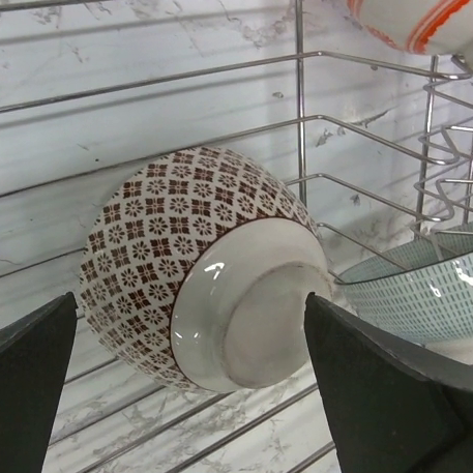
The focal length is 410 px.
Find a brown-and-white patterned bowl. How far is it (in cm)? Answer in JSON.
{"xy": [176, 212], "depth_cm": 15.1}
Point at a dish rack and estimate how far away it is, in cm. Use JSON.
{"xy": [449, 166], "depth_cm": 32.7}
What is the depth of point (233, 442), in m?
0.30
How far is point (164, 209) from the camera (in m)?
0.15
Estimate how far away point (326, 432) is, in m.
0.36
